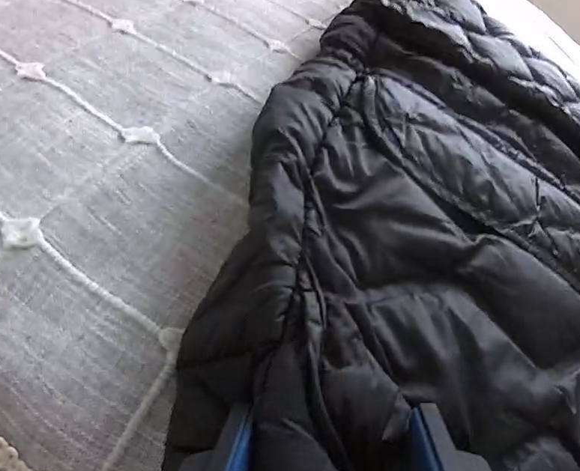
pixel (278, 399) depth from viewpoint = 12.6 cm
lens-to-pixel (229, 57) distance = 25.9 cm
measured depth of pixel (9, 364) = 12.3 cm
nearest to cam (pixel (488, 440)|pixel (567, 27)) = Pixel (488, 440)
